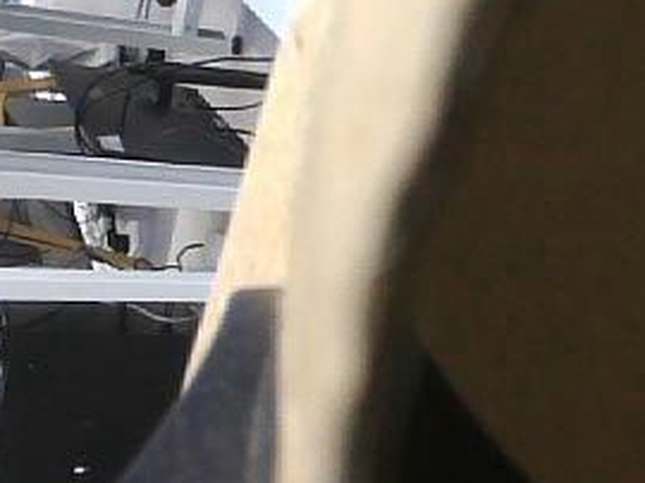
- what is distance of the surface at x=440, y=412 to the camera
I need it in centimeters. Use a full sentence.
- The surface at x=440, y=412 sits 9.4 cm from the camera.
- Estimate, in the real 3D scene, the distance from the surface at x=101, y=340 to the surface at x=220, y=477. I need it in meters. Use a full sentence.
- A string stretched from the surface at x=101, y=340 to the surface at x=220, y=477 would measure 2.695 m.
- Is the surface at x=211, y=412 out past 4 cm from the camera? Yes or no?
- yes
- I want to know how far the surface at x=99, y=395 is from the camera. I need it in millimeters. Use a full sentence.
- In camera coordinates, the surface at x=99, y=395 has a depth of 2752 mm.
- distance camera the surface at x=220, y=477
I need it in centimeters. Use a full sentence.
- The surface at x=220, y=477 appears at a camera distance of 8.5 cm.
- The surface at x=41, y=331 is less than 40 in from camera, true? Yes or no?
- no
